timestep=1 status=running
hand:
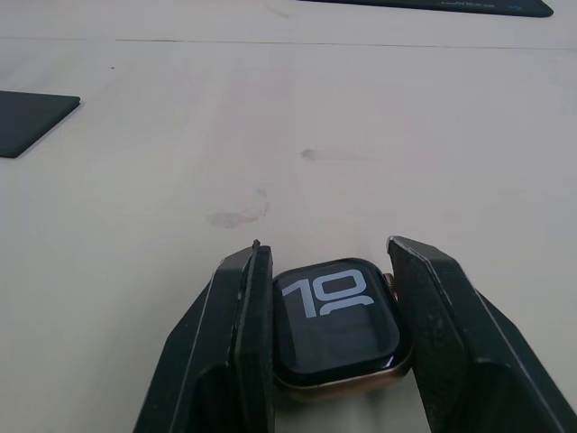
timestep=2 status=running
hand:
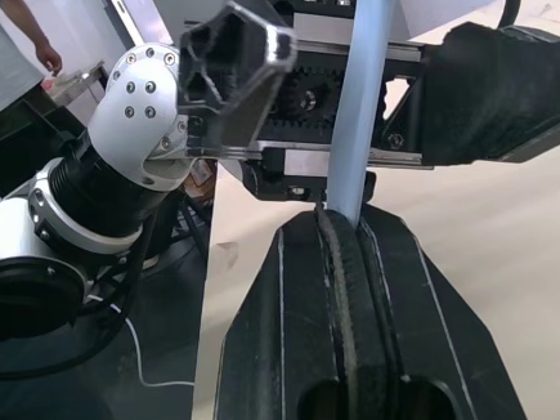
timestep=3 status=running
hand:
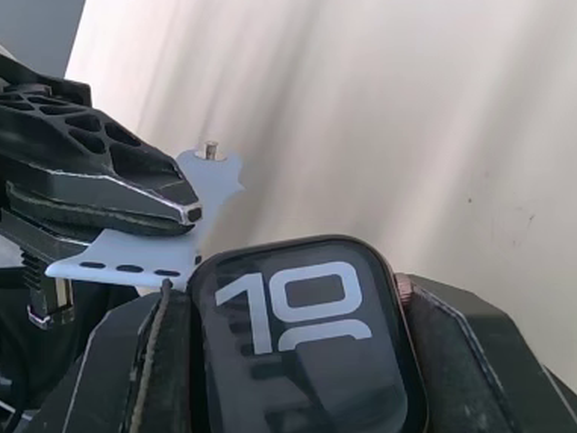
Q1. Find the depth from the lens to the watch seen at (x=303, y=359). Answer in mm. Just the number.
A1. 88

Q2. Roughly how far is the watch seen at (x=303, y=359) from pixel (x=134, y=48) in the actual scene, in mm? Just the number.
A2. 419

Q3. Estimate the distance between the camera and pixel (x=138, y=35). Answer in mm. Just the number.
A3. 458

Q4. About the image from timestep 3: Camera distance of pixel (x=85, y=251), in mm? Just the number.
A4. 116

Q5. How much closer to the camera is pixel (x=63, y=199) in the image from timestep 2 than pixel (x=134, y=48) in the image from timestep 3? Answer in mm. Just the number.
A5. 194

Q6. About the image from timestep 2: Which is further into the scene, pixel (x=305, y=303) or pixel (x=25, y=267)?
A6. pixel (x=25, y=267)

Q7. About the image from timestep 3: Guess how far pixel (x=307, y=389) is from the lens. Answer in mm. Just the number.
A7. 84

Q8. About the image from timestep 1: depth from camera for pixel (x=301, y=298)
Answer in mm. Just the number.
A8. 96

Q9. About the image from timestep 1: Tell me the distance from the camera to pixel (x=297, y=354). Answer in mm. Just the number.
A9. 82

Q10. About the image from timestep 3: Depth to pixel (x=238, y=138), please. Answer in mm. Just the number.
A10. 286

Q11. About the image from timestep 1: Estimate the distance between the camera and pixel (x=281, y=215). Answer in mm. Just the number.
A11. 126

